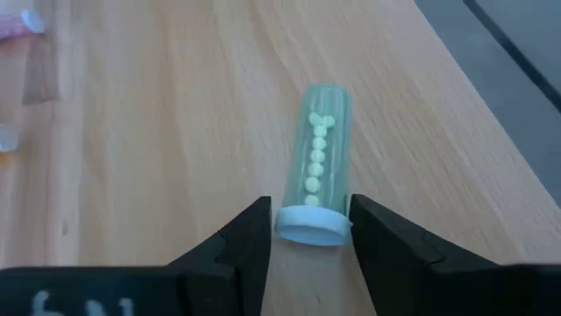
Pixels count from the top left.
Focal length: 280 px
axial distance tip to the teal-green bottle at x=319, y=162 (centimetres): 1
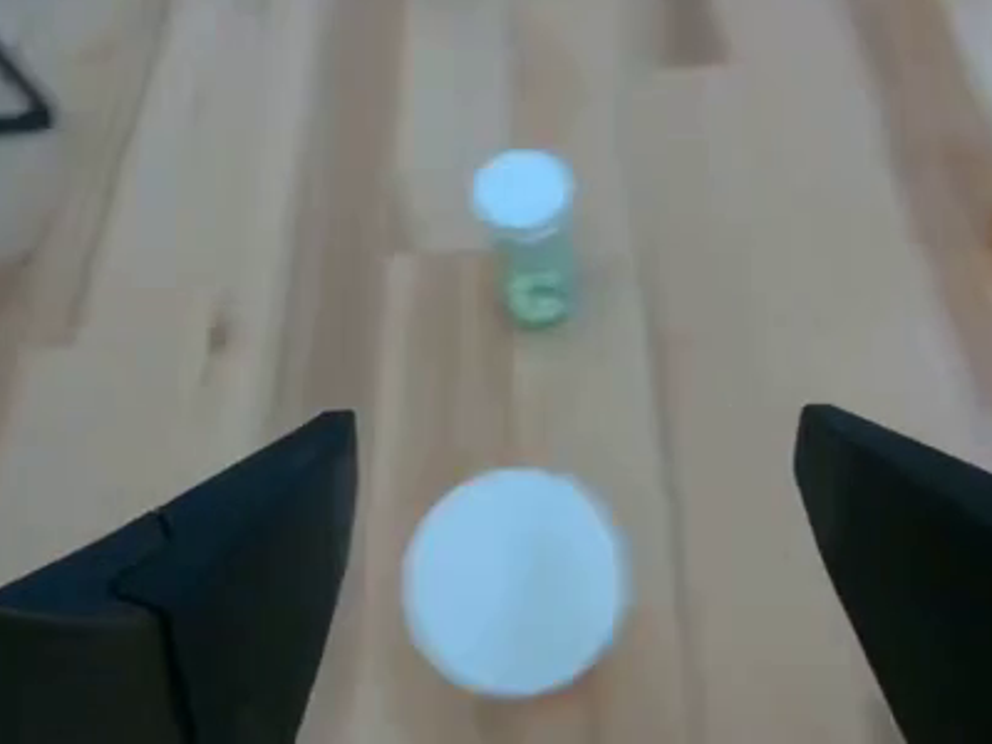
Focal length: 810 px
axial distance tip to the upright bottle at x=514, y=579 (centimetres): 4
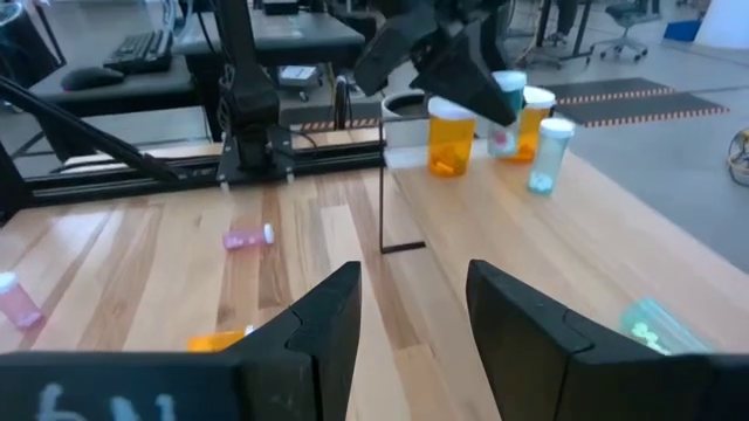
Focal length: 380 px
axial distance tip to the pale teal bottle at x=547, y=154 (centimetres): 23
